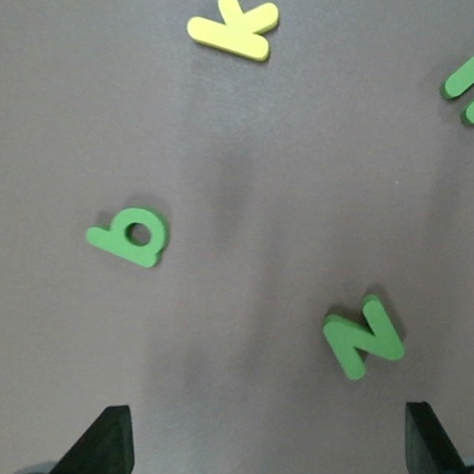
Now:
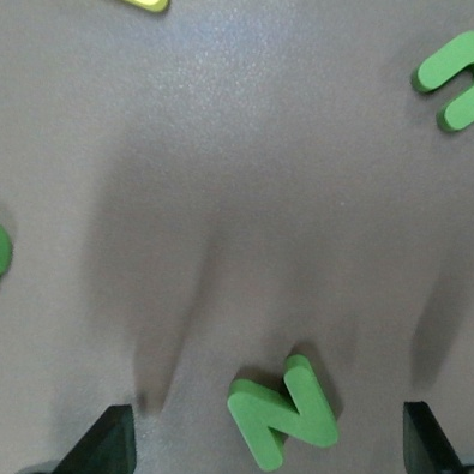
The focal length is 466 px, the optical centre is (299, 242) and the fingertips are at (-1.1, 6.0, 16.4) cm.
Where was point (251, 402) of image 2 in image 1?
[340, 329]
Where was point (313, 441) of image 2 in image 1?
[386, 356]
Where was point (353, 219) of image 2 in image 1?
[405, 193]
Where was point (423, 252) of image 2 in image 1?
[457, 214]
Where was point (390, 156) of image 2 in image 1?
[429, 146]
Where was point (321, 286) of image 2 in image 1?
[385, 243]
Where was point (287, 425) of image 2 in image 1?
[367, 345]
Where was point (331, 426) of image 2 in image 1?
[399, 345]
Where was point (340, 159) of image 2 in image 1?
[393, 151]
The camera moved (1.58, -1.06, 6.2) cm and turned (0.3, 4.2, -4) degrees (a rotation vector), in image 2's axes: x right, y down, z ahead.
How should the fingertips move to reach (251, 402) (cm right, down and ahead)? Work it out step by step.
Match in image 1: (340, 329)
Lens distortion: small
With the camera's turn undone = (340, 329) rotated by (-0.3, -4.2, 4) degrees = (300, 333)
Shift in y = 333 - 402 = -69 px
Pixels from centre = 333 - 242 = 91 px
Depth = (focal length · move down - pixels from centre · move ahead) / shift = (466 · (-1.06) - 91 · 6.2) / (-69) = (-493.96 - 564.2) / (-69) = -1058.16 / (-69) = 15.3 cm
Right of the camera = (x - centre x) · depth / focal length = (251 - 299) · 15.3 / 466 = -1.6 cm
Down from the camera = (y - centre y) · depth / focal length = (402 - 242) · 15.3 / 466 = 5.3 cm
Offset = (right, down, depth) - fingertips = (-1.6, 5.3, 15.3) - (-1.1, 6.0, 16.4) = (-0.5, -0.7, -1.1) cm
Between the fingers? yes
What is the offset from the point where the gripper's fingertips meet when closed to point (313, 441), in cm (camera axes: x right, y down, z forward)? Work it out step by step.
Match in image 1: (386, 356)
Lens distortion: small
With the camera's turn undone = (386, 356) rotated by (-0.3, -4.2, 4) degrees = (343, 362)
Shift in y = 362 - 441 = -79 px
Pixels from centre = 362 - 242 = 120 px
Depth = (focal length · move down - pixels from centre · move ahead) / shift = (466 · (-1.06) - 120 · 6.2) / (-79) = (-493.96 - 744) / (-79) = -1237.96 / (-79) = 15.7 cm
Right of the camera = (x - centre x) · depth / focal length = (313 - 299) · 15.7 / 466 = 0.5 cm
Down from the camera = (y - centre y) · depth / focal length = (441 - 242) · 15.7 / 466 = 6.7 cm
Offset = (right, down, depth) - fingertips = (0.5, 6.7, 15.7) - (-1.1, 6.0, 16.4) = (1.6, 0.7, -0.7) cm
Between the fingers? yes
